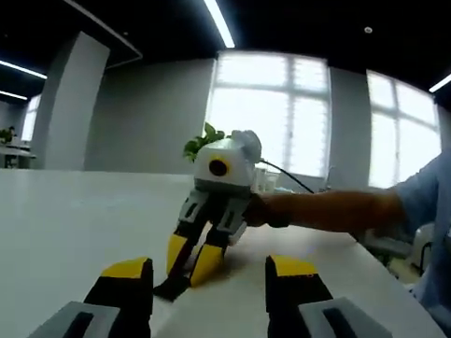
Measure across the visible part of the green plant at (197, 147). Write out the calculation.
Physical size: about 23.0 cm
Opposite edges: (188, 158), (215, 130)
Size in pixels = sqrt((215 - 188)^2 + (158 - 130)^2) = 39 px
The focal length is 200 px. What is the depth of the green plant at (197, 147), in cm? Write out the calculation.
Distance = focal length * physical size / size in pixels = 200 * 23.0 / 39 = 117.9 cm
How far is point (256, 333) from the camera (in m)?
0.113
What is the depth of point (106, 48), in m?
2.629
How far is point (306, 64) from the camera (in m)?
2.123
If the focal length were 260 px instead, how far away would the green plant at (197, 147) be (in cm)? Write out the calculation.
Distance = focal length * physical size / size in pixels = 260 * 23.0 / 39 = 153.3 cm
